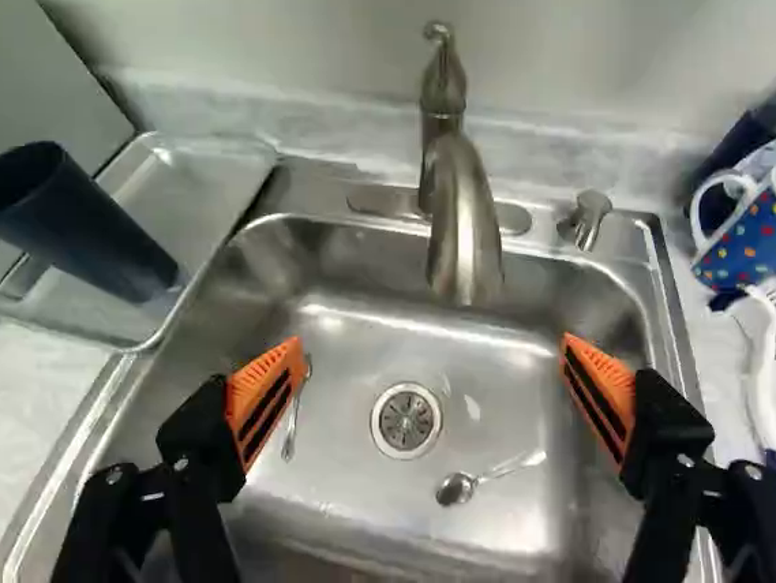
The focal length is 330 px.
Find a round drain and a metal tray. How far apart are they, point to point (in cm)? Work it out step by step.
Round drain: pixel (407, 413), depth ≈ 52.1 cm
Metal tray: pixel (186, 187), depth ≈ 48.8 cm
Offset across the image ≈ 48.3 cm
Depth offset = 52.1 − 48.8 = 3.3 cm
Total distance = √(offset across the image² + depth offset²) = √(48.3² + 3.3²) = 48.4 cm
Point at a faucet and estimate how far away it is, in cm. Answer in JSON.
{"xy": [464, 262], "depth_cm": 20.1}
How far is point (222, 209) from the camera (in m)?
0.461
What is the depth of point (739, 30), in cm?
31.7
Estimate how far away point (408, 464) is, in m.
0.483
